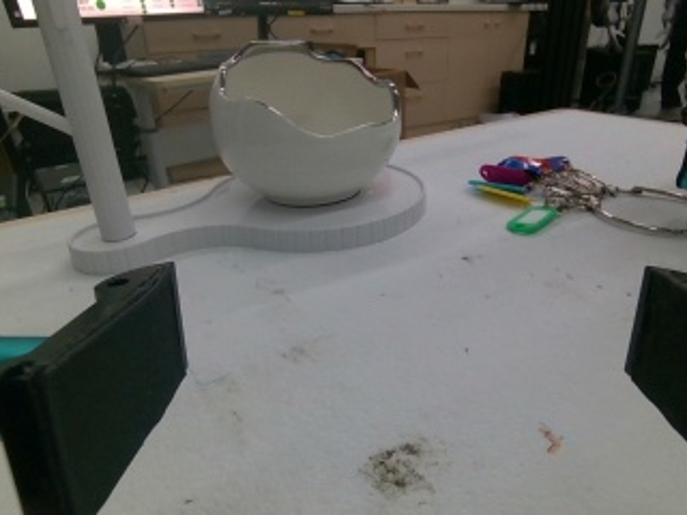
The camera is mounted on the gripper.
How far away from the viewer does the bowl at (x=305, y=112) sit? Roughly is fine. about 38 cm
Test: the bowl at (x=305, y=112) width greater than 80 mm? yes
